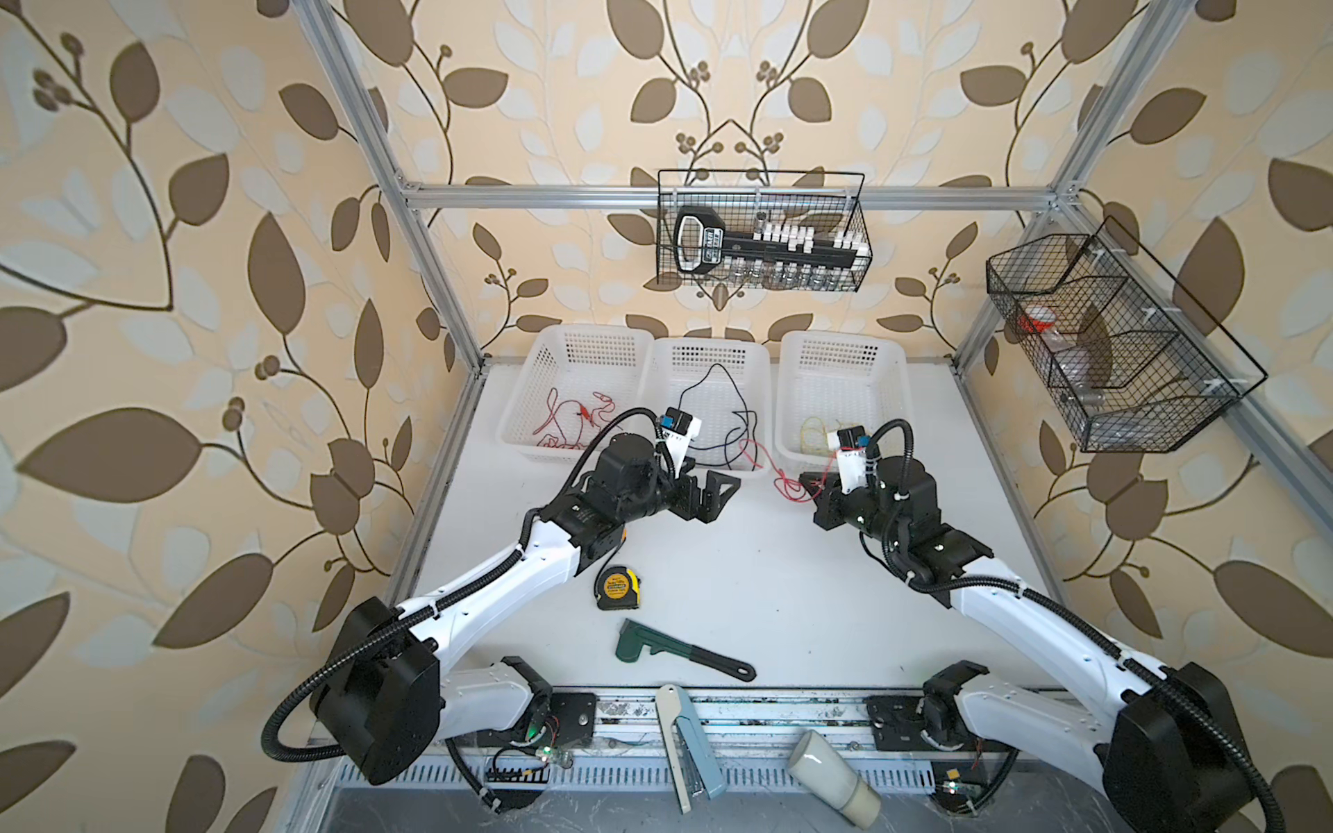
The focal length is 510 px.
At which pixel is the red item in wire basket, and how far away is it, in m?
(1036, 320), 0.818 m
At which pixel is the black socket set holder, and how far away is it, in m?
(702, 241), 0.853 m
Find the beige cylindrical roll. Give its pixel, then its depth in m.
(811, 761), 0.671 m
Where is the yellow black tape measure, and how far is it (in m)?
(620, 588), 0.852 m
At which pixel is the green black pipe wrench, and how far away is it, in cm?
(636, 638), 81.8 cm
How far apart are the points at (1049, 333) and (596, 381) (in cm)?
88.0
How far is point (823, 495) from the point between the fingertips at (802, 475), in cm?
10.7
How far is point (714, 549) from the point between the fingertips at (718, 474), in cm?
21.7
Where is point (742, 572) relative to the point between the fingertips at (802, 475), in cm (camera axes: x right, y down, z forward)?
-8.7, 18.4, 9.0
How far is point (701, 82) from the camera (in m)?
0.804
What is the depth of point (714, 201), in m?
0.925
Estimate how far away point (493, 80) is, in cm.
80.6
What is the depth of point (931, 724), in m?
0.689
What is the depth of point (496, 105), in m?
0.832
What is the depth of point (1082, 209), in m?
0.883
